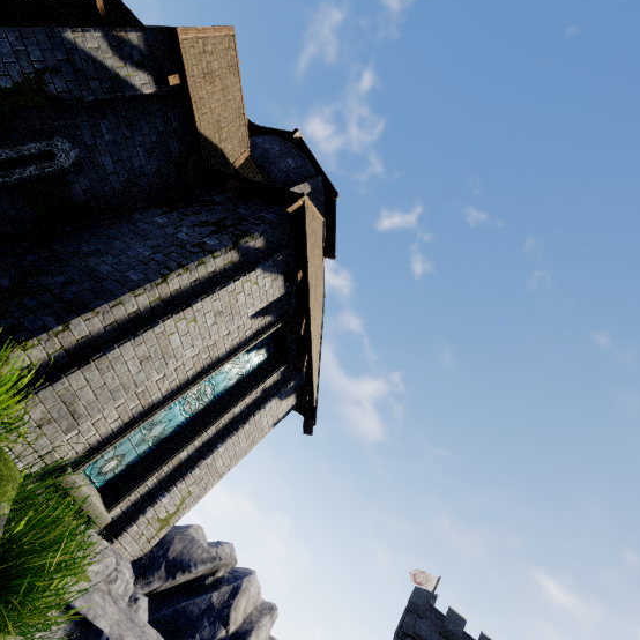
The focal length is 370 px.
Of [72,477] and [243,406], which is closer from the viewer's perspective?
[72,477]

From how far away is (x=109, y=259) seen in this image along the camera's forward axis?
641cm

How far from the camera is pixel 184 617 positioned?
835cm

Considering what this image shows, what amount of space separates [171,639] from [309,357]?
684 cm

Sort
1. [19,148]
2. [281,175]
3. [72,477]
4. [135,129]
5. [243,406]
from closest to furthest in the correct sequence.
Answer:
[72,477]
[19,148]
[135,129]
[243,406]
[281,175]

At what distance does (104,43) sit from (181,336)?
5246 mm

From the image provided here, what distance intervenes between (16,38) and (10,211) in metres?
2.63

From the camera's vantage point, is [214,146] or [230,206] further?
[214,146]

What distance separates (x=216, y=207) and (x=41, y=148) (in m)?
3.05

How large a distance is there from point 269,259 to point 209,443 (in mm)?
4452

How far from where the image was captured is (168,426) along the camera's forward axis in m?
7.56

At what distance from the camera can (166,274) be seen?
6.05m

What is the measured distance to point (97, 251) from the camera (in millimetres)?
6650

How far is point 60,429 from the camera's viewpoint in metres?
5.35

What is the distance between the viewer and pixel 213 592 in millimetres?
9053

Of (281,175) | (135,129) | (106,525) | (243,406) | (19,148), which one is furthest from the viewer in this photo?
(281,175)

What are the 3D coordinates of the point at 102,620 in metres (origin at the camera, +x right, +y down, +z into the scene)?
(-2.89, 3.98, 4.91)

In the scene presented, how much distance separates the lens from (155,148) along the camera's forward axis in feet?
26.6

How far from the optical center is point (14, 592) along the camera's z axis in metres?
3.07

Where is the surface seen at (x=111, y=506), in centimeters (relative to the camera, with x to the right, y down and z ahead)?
(-383, 342, 684)

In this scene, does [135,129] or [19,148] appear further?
[135,129]

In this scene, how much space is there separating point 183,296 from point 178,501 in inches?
187

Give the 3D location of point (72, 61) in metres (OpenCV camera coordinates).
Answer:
(-4.13, -4.28, 6.33)
